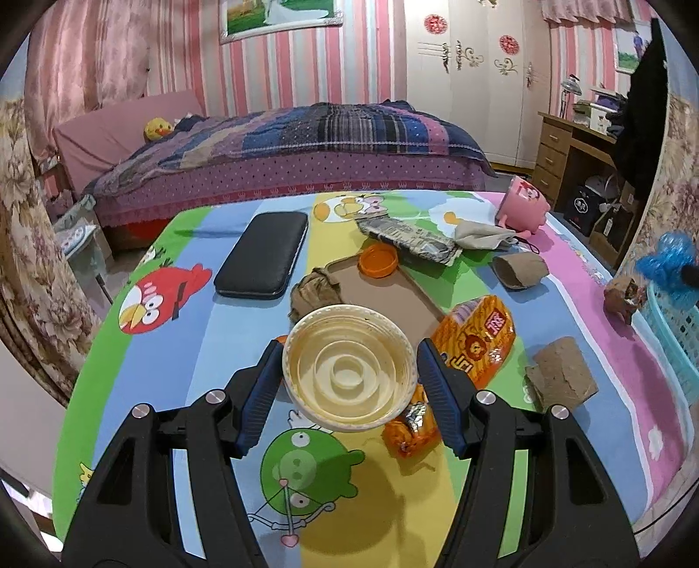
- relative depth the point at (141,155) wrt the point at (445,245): 34 in
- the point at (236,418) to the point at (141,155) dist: 72 in
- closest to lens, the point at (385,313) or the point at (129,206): The point at (385,313)
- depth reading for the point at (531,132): 78 in
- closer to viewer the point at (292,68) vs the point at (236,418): The point at (236,418)
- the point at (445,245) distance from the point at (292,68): 116 in
